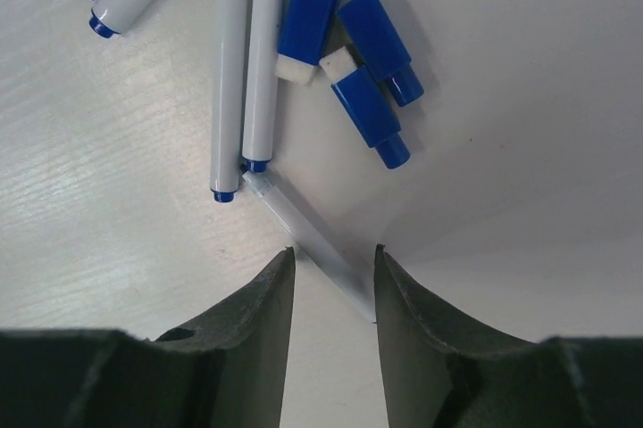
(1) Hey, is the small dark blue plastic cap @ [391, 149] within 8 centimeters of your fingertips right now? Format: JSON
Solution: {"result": true}
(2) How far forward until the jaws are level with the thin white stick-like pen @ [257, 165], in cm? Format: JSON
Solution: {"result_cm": 1.6}
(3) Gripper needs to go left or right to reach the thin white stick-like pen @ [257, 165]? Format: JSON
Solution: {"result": "left"}
